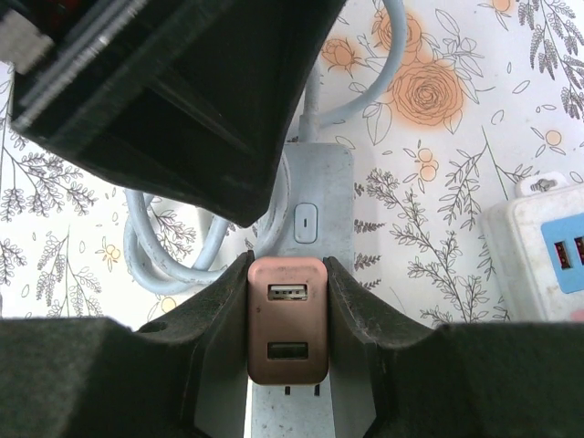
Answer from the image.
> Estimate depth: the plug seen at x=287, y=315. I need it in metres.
The plug seen at x=287, y=315 sits about 0.111 metres away.
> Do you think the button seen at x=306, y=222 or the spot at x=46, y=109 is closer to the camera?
Should be the spot at x=46, y=109.
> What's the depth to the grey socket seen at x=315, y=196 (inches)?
6.4 inches.
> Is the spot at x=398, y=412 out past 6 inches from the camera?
No.
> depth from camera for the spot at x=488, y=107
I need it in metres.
The camera is 0.209 metres from the spot at x=488, y=107.
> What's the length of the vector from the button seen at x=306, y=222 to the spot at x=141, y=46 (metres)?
Roughly 0.109 metres.
